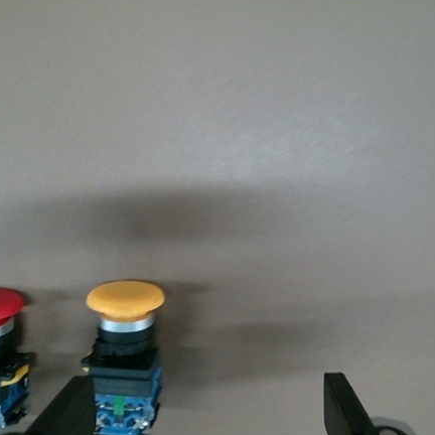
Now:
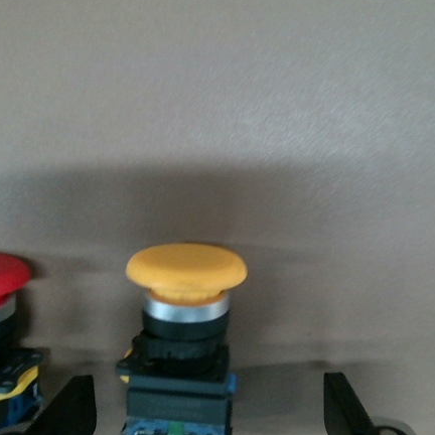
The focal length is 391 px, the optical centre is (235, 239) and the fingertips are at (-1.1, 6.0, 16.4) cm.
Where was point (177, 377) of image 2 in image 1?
[119, 367]
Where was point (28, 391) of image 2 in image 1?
[22, 381]
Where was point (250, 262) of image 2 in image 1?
[170, 292]
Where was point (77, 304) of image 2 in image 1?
[55, 322]
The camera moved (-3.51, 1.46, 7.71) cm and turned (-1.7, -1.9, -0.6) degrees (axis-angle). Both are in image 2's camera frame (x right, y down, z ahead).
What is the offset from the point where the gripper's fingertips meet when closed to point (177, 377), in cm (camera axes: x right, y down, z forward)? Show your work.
Same point in image 1: (119, 367)
Lens distortion: small
Without the rotation = (119, 367) rotated by (1.7, 1.9, 0.6) degrees = (133, 352)
Shift in x = 133 − 177 = -44 px
Pixels from centre = 133 − 235 = -102 px
Depth = (focal length × move right − pixels from centre × move ahead) ÷ shift = (391 × (-3.51) − (-102) × 7.71) ÷ (-44) = (-1372.41 − (-786.42)) ÷ (-44) = -585.99 ÷ (-44) = 13.3 cm
Right of the camera = (x − centre x) × depth ÷ focal length = (177 − 235) × 13.3 ÷ 391 = -2.0 cm
Down from the camera = (y − centre y) × depth ÷ focal length = (377 − 239) × 13.3 ÷ 391 = 4.7 cm
Offset = (right, down, depth) − fingertips = (-2.0, 4.7, 13.3) − (-1.1, 6.0, 16.4) = (-0.9, -1.3, -3.1) cm
Between the fingers? maybe
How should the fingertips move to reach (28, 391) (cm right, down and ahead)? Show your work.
Same point in image 1: (22, 381)
Lens distortion: small
Without the rotation = (22, 381) rotated by (1.7, 1.9, 0.6) degrees = (39, 364)
Shift in y = 364 − 391 = -27 px
Pixels from centre = 364 − 239 = 125 px
Depth = (focal length × move down − pixels from centre × move ahead) ÷ shift = (391 × 1.46 − 125 × 7.71) ÷ (-27) = (570.86 − 963.75) ÷ (-27) = -392.89 ÷ (-27) = 14.6 cm
Right of the camera = (x − centre x) × depth ÷ focal length = (28 − 235) × 14.6 ÷ 391 = -7.7 cm
Down from the camera = (y − centre y) × depth ÷ focal length = (391 − 239) × 14.6 ÷ 391 = 5.7 cm
Offset = (right, down, depth) − fingertips = (-7.7, 5.7, 14.6) − (-1.1, 6.0, 16.4) = (-6.6, -0.3, -1.8) cm
Between the fingers? no
